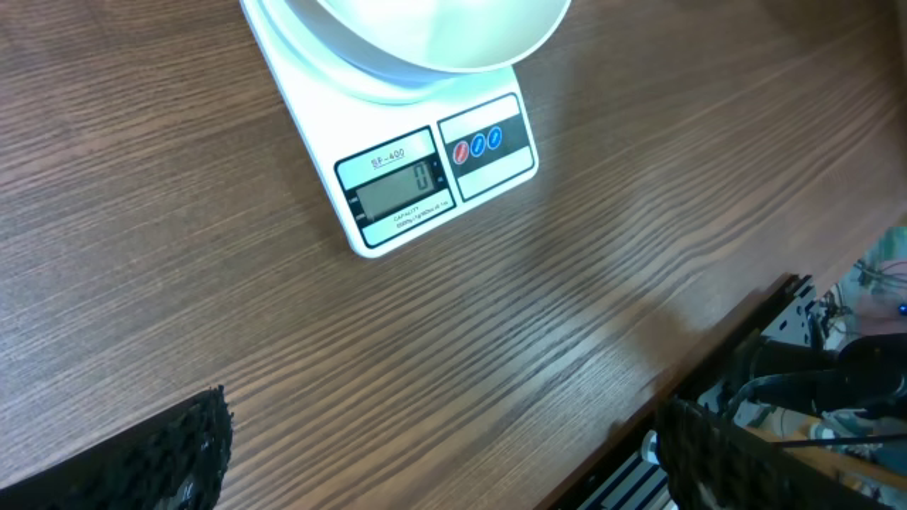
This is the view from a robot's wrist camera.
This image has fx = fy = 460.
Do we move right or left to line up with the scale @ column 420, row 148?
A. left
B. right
A.
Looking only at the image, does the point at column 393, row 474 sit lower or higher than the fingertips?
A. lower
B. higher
A.
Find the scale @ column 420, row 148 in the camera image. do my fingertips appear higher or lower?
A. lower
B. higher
A.
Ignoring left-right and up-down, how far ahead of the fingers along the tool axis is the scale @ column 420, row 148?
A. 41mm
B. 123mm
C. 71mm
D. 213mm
D.
